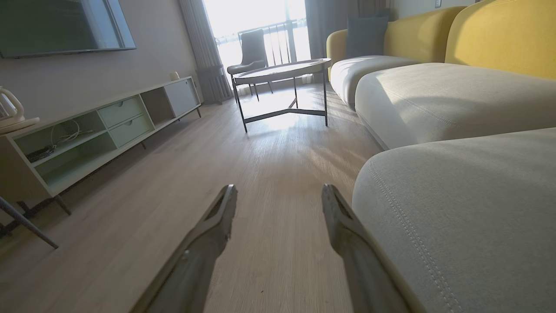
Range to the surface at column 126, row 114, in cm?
167.3 cm
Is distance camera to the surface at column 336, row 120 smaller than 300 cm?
Yes
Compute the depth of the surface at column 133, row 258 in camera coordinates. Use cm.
81.4 cm
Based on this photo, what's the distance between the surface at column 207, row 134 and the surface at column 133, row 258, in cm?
139.0 cm
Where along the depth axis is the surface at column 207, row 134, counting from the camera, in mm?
2064 mm
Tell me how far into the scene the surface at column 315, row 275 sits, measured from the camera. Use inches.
24.4 in
